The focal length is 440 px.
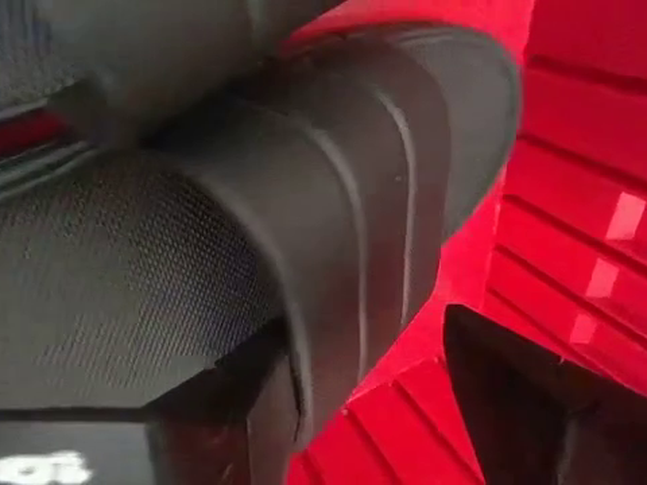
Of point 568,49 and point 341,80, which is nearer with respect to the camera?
point 341,80

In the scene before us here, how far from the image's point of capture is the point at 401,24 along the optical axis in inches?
5.26

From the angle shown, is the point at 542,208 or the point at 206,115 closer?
the point at 206,115

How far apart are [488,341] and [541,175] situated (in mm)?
131

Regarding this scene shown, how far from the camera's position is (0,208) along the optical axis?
92 millimetres

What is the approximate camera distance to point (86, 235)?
3.89 inches

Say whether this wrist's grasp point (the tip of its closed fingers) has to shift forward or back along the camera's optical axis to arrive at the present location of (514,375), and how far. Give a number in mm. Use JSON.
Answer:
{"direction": "back", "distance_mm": 37}

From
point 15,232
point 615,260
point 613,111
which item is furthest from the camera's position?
point 615,260

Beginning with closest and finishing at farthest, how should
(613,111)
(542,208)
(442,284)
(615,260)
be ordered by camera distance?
(613,111) → (615,260) → (542,208) → (442,284)

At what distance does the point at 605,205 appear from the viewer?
0.166 m

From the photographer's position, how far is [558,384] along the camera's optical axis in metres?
0.064

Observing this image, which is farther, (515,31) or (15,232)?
(515,31)

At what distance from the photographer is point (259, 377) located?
0.067m

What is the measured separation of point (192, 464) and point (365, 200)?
67mm

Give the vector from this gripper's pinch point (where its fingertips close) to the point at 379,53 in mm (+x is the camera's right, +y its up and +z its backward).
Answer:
(1, 68, -3)

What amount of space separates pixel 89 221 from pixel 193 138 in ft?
0.101

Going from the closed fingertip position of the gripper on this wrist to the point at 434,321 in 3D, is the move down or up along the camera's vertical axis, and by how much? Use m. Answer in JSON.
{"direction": "down", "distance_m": 0.025}

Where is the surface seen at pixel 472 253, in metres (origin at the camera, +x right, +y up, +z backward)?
(0.077, -0.006, -0.225)

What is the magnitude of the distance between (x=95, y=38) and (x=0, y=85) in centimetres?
2.0

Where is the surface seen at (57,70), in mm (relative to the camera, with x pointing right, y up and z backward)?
(-49, 32, -81)

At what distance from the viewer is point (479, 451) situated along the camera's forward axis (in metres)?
0.086

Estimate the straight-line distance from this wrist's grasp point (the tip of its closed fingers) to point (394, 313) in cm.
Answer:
1.6

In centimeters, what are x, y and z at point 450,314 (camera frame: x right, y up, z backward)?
(3.0, -1.7, -10.1)

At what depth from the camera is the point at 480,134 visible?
5.95 inches

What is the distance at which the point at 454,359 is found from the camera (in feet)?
0.316

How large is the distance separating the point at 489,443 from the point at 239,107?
8.5cm

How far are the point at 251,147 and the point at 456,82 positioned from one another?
0.078 m
